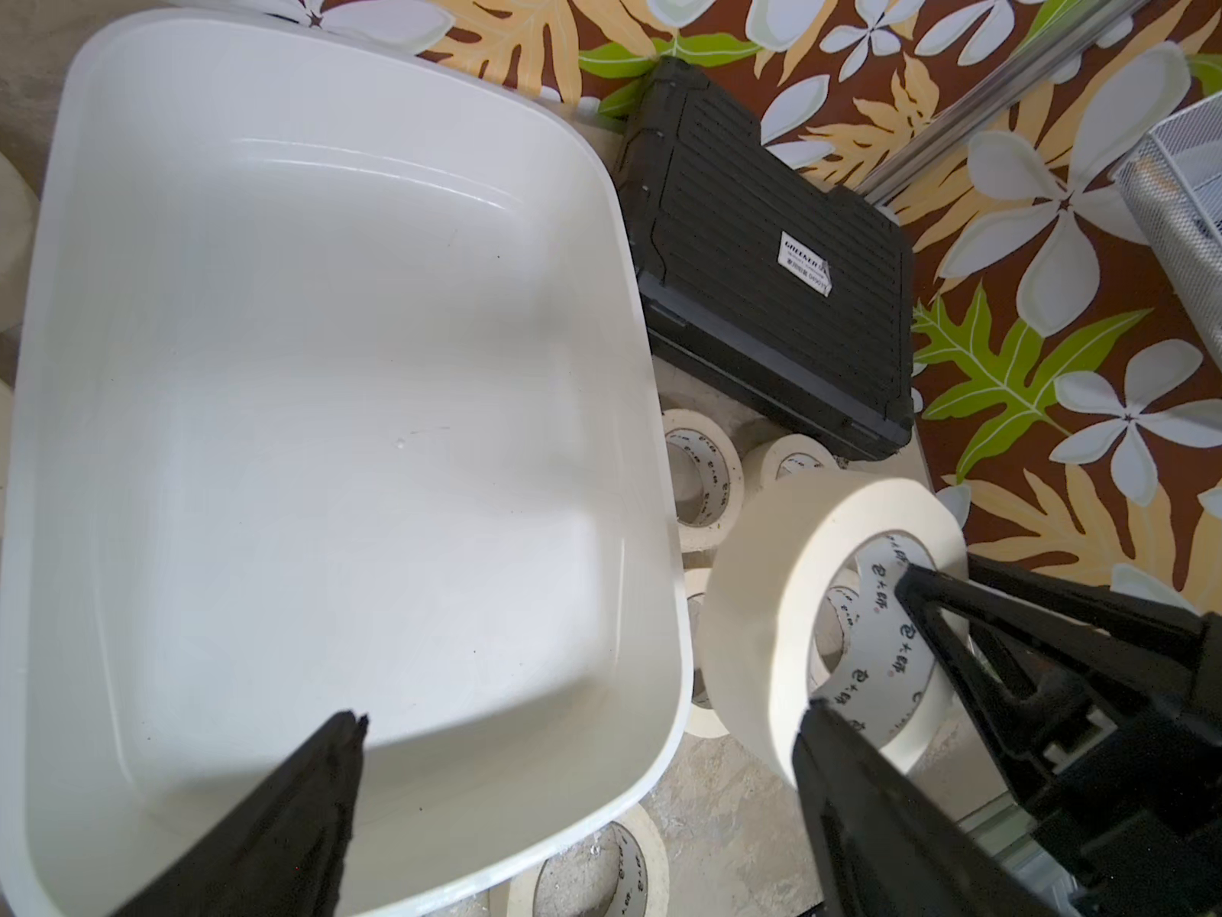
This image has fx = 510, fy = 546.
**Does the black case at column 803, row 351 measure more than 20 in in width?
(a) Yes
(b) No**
(b)

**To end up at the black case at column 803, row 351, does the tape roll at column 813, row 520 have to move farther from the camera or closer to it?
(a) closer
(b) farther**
(b)

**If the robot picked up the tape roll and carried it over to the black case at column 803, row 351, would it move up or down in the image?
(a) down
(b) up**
(b)

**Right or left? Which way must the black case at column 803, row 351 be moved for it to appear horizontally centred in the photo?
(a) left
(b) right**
(a)

